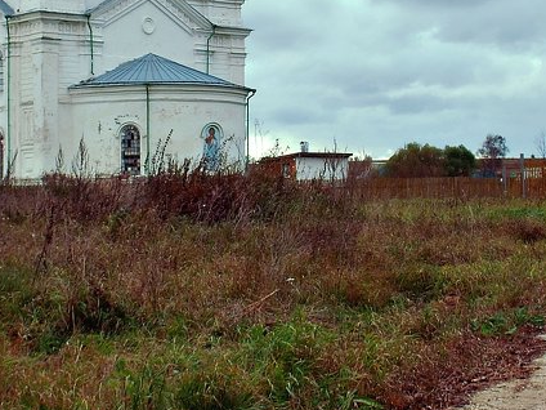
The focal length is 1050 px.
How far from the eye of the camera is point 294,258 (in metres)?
10.2

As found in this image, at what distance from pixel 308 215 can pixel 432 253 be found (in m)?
1.98

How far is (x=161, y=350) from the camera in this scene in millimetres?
6891

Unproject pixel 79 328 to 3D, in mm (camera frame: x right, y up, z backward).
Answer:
(-1429, -901, -7706)

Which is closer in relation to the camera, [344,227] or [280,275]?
[280,275]

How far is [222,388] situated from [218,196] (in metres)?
8.03

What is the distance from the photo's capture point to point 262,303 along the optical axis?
8.36m

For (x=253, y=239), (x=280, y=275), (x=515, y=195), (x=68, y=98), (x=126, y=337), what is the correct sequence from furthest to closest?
(x=68, y=98) → (x=515, y=195) → (x=253, y=239) → (x=280, y=275) → (x=126, y=337)

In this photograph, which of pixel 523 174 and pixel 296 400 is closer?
pixel 296 400

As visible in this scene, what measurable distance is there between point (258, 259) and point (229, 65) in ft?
99.6

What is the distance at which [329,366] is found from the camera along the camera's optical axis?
6391mm

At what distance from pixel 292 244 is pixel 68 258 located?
2.88 metres

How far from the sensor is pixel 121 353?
6853 millimetres

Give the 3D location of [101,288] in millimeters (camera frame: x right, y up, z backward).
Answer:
(-1337, -641, -8118)

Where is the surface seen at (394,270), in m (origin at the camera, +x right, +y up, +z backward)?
(1.19, -0.63, -10.41)

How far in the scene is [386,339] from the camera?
7377 mm

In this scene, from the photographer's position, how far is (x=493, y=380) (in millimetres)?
6758

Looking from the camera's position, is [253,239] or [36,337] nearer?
[36,337]

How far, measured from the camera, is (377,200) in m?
21.0

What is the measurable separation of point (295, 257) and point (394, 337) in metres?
2.85

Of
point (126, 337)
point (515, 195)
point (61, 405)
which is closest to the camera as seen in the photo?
point (61, 405)

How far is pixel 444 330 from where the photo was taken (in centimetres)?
798

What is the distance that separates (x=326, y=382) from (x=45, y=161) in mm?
30298
